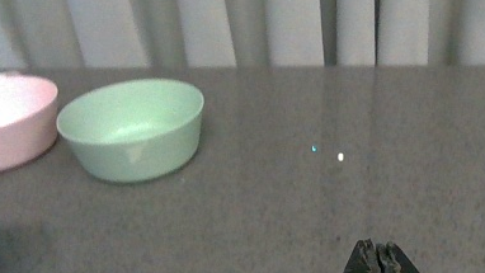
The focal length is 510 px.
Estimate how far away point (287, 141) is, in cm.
46.4
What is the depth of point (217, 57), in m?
0.626
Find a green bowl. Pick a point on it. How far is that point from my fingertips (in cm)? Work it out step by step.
Where the fingertips would meet: at (356, 252), depth: about 10.0 cm
Green bowl: at (106, 130), depth: about 46.0 cm
Ahead = object depth - fingertip depth = 46.0 - 10.0 = 36.0 cm
Right of the fingertips: about -20.0 cm
Down from the fingertips: about -3.1 cm
Total distance = sqrt(ahead^2 + right^2 + down^2) = sqrt(36.0^2 + (-20.0)^2 + (-3.1)^2) = 41.3 cm
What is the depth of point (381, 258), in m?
0.090
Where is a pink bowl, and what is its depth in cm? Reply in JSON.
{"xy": [9, 111], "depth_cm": 47.9}
